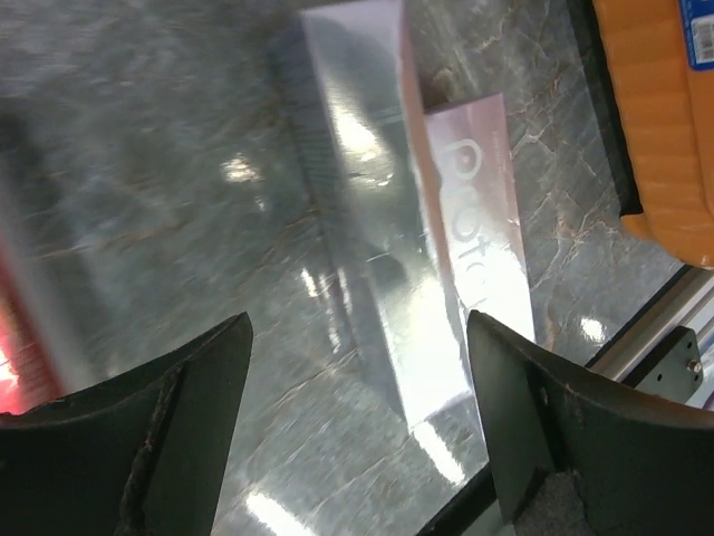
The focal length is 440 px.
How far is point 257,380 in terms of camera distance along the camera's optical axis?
0.203m

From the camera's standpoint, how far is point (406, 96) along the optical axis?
0.153m

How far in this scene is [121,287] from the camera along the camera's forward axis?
16.9 centimetres

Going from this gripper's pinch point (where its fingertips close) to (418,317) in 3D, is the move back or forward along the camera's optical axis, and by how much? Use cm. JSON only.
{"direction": "forward", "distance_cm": 3.2}

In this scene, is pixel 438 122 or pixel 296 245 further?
pixel 296 245

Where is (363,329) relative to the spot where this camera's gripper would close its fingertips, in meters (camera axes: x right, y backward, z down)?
(0.002, -0.058, 0.010)

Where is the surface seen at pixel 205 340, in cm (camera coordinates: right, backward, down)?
(-4.2, -11.6, 1.9)

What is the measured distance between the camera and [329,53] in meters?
0.139

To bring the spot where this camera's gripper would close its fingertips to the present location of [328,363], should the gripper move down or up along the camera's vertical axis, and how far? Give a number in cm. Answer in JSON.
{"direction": "down", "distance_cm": 2.8}

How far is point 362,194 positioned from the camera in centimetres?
15.6

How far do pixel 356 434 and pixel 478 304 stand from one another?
3.90 inches

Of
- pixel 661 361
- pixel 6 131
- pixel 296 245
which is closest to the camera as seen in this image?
pixel 6 131

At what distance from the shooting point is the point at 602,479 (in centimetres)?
6.6

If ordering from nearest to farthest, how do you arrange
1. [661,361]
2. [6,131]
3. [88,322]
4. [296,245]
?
[6,131], [88,322], [296,245], [661,361]

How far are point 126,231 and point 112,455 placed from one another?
12.0 cm

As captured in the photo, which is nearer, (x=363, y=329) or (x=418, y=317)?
(x=418, y=317)

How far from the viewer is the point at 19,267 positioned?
6.04 inches

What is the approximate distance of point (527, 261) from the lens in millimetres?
263

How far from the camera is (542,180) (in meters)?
0.253

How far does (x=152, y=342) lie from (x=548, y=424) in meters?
0.155

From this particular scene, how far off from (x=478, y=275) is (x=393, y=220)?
0.184 ft

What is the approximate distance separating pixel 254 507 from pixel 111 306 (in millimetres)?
124

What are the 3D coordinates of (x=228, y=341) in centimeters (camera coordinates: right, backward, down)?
(-3.8, -12.3, 2.0)

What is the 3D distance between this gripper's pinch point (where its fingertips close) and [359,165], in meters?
0.055

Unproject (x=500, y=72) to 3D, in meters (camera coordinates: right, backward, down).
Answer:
(0.070, -0.223, -0.102)

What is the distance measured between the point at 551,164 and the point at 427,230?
126 mm
